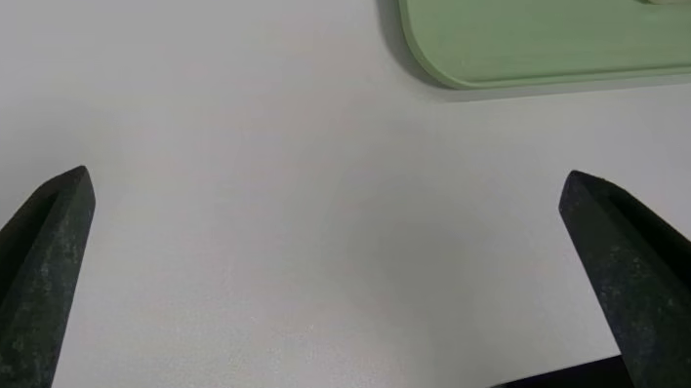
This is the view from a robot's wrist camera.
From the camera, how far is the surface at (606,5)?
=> About 35.5 cm.
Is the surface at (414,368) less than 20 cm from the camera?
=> No.
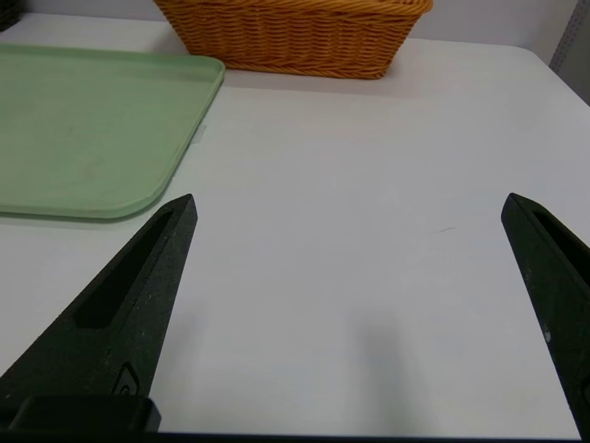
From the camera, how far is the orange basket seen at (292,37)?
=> About 41.3 cm.
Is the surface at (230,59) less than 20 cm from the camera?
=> No.
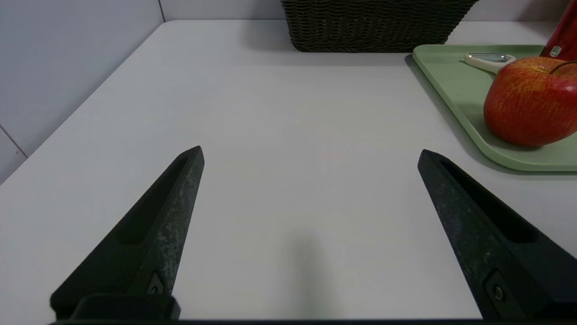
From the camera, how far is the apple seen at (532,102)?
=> About 23.9 cm.
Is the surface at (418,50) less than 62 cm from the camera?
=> Yes.
